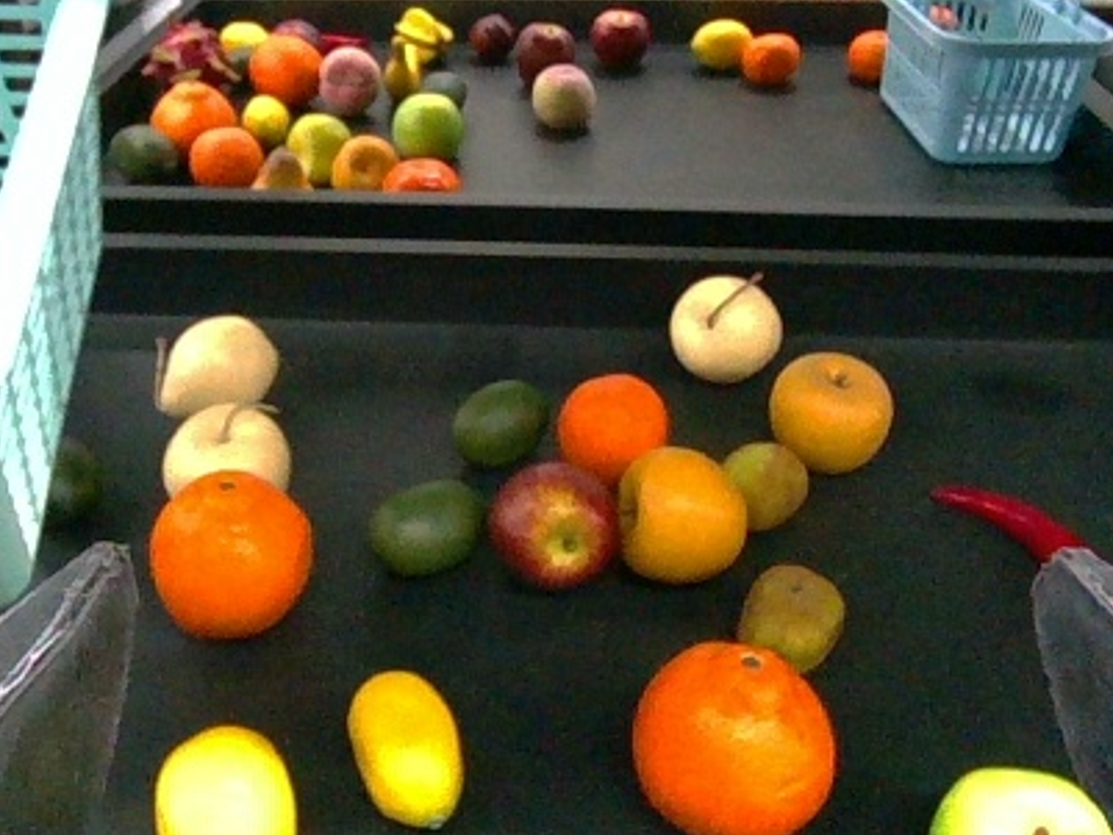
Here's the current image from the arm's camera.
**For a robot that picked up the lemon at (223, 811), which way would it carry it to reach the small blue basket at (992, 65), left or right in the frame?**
Right.

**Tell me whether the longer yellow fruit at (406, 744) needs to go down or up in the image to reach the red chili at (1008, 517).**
Up.

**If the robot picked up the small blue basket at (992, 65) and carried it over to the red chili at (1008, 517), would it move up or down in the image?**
Down.

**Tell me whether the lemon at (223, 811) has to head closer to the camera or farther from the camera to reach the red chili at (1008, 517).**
Farther.

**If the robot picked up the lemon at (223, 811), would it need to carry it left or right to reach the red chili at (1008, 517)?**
Right.

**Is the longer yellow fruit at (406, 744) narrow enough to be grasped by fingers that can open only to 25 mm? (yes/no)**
No.

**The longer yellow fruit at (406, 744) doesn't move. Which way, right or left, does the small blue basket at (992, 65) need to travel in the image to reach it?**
Left.

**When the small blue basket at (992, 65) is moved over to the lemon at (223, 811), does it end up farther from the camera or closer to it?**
Closer.

